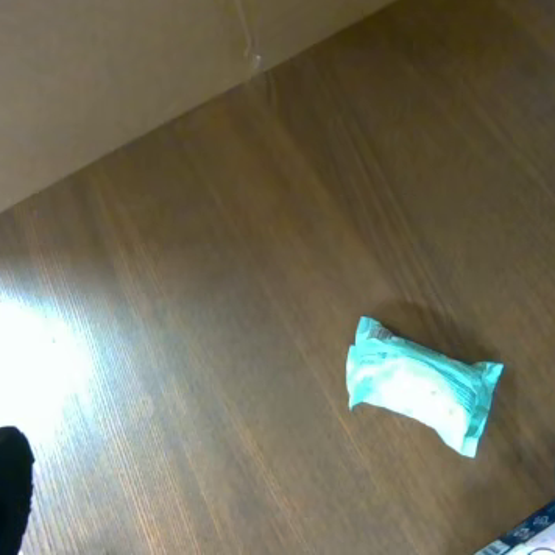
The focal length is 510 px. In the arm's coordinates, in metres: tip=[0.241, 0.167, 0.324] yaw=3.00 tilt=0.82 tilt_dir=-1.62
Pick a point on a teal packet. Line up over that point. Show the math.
Teal packet: at (404, 378)
Going straight down, the gripper lands at: (352, 463)
Gap right in the image ≈ 0.042 m
Gap up in the image ≈ 0.062 m
Image right, in the arm's axes = (cos(yaw), sin(yaw)) = (cos(3.00), sin(3.00)) = (-0.990, 0.141)
Image up, in the arm's axes = (-sin(yaw), cos(yaw)) = (-0.141, -0.990)
Move = gap right * image right + gap up * image up = 0.042 * (-0.990, 0.141) + 0.062 * (-0.141, -0.990) = (-0.050, -0.055) m
Goal = tip + move = (0.241, 0.167) + (-0.050, -0.055) = (0.191, 0.112) m
Length of the move = sqrt((-0.050)^2 + (-0.055)^2) = 0.074 m
Lined up already (within 0.02 m)? 0.074 >= 0.02, so no
